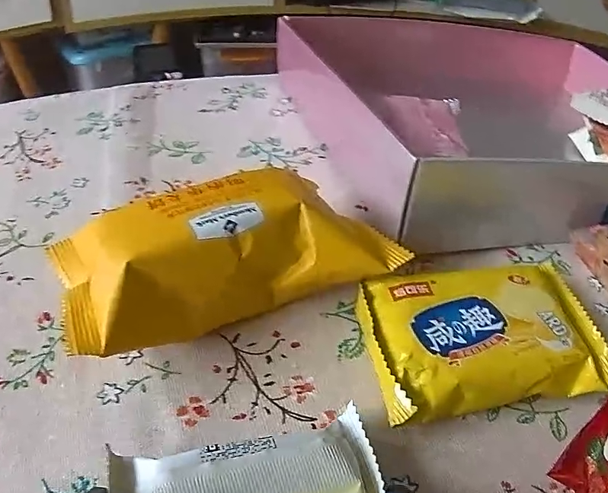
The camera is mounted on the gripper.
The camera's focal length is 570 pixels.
Q: which is deeper the small yellow packet @ (485, 337) or pixel (342, 34)
A: Pixel (342, 34) sits farther back.
Q: Let me know the depth of the scale @ (566, 206).
A: This image doesn't seem to have a scale in it.
Q: Give the depth of the big yellow pack @ (217, 261) relative to the camera.
A: It's about 7.1 inches away.
